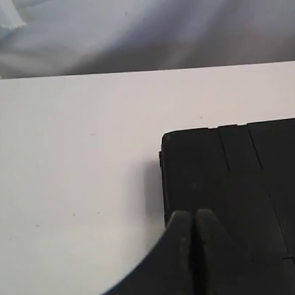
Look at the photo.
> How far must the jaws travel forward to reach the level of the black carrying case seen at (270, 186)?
25.3cm
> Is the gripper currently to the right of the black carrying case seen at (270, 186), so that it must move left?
no
